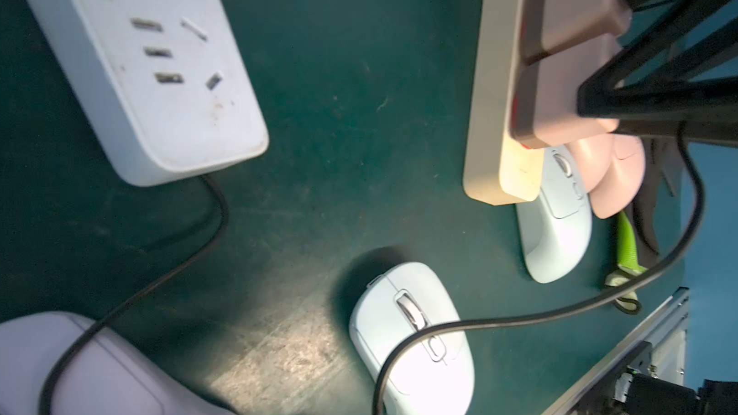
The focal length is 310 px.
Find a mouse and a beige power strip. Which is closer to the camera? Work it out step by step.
Mouse: pixel (552, 218), depth ≈ 21.9 cm
Beige power strip: pixel (501, 168), depth ≈ 18.4 cm
Depths: 18.4 < 21.9
Closer: beige power strip
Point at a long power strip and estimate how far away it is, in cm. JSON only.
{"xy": [130, 14], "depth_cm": 8.2}
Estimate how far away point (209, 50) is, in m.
0.097
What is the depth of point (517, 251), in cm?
24.5
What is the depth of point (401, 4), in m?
0.167
